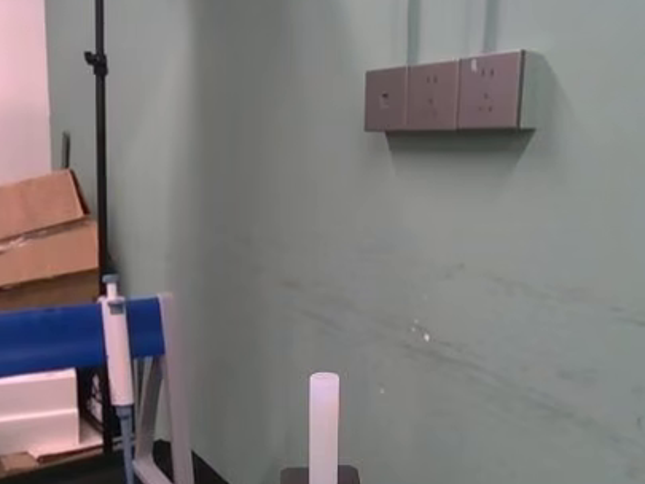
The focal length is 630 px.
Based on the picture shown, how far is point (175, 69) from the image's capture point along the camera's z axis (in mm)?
1515

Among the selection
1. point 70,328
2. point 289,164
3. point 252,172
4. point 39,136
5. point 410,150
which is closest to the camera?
point 70,328

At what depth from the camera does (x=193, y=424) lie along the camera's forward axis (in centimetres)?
155.6

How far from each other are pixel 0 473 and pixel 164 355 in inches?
49.42

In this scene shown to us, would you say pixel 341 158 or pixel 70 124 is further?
pixel 70 124

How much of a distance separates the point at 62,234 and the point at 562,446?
1491 mm

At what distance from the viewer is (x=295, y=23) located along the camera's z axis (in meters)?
1.113

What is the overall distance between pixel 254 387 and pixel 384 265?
1.632 feet

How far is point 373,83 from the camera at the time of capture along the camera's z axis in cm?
90.3

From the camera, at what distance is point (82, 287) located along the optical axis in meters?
1.837

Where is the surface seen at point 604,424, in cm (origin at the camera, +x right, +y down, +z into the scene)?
(30.9, 20.1, 70.2)

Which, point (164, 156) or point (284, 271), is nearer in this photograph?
point (284, 271)

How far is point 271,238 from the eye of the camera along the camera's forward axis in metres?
1.215

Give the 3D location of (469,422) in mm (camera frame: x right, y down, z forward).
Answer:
(197, 245, 853)

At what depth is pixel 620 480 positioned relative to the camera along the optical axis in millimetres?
690

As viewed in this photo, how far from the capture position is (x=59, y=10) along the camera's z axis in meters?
2.329

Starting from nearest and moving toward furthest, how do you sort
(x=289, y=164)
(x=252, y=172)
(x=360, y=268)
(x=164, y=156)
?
1. (x=360, y=268)
2. (x=289, y=164)
3. (x=252, y=172)
4. (x=164, y=156)

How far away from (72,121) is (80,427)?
114.3cm

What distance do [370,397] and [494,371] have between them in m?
0.257

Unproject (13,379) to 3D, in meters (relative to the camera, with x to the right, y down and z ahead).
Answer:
(-0.862, 0.384, 1.676)

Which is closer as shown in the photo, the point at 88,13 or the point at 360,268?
the point at 360,268

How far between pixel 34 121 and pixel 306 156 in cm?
187.3

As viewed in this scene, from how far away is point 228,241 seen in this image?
135.2 centimetres
